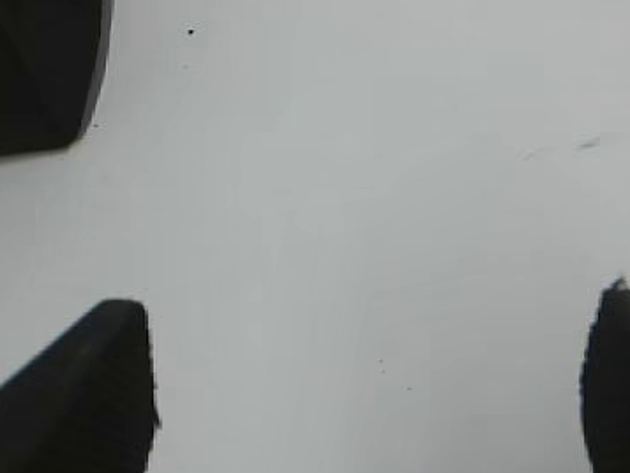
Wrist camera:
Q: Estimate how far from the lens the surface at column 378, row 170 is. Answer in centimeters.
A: About 39.7 cm.
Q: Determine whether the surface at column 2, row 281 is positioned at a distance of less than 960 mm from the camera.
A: Yes.
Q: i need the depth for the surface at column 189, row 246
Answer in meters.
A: About 0.391 m.
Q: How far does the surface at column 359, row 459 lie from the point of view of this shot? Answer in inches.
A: About 13.1 in.
